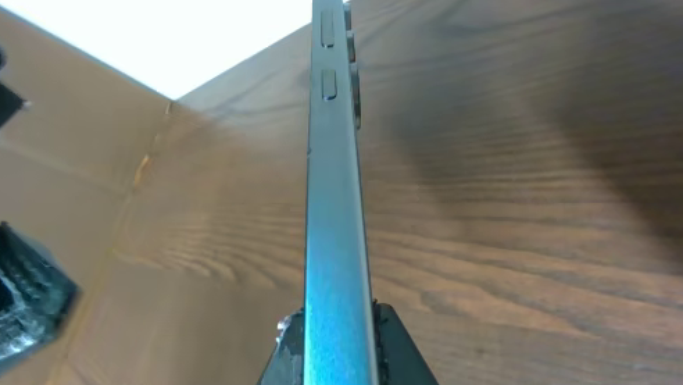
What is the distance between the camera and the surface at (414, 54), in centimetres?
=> 40.0 centimetres
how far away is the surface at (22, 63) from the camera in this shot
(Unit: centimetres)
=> 77.9 centimetres
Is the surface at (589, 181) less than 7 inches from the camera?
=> No
